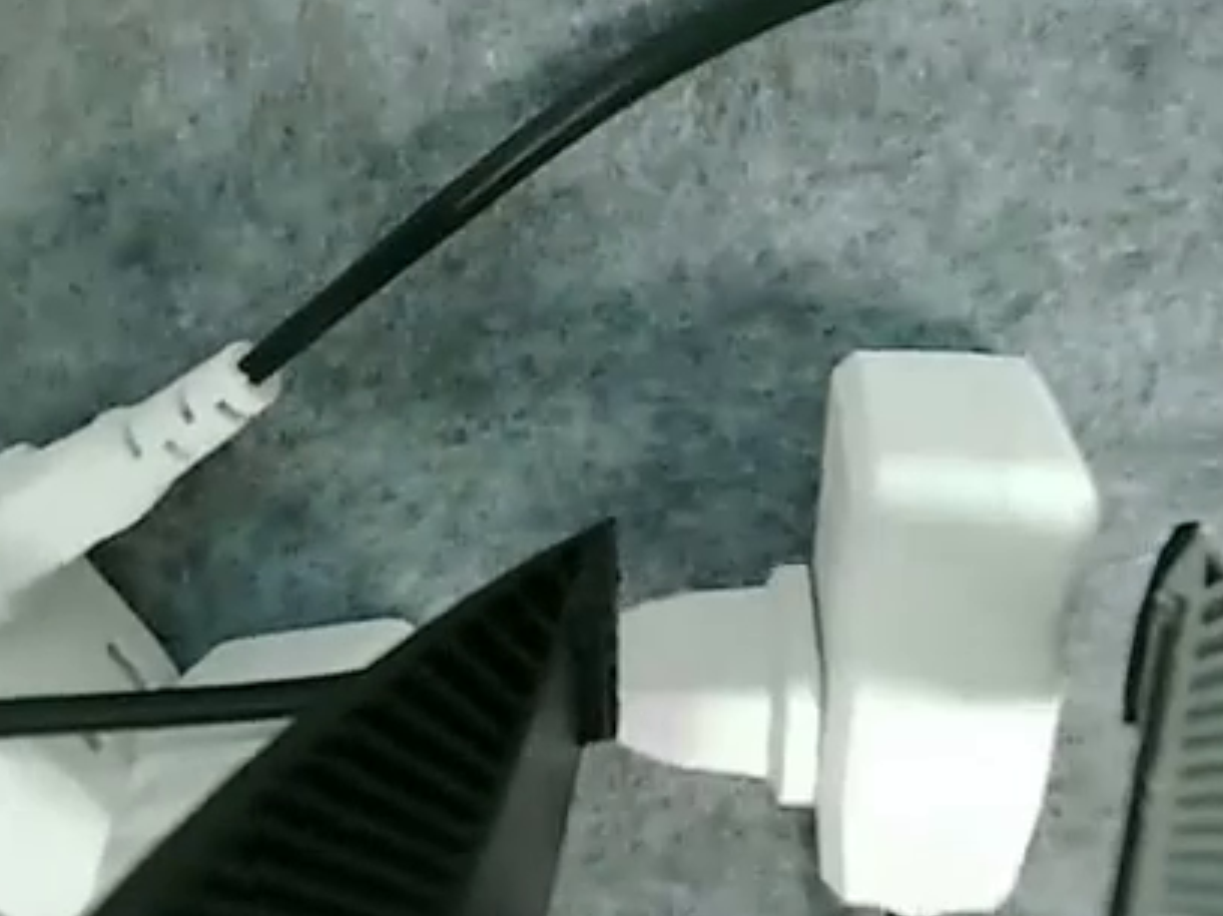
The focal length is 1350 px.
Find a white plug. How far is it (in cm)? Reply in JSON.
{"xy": [890, 695], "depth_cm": 12.0}
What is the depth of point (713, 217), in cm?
13.9
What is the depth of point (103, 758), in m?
0.15
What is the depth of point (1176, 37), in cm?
12.6
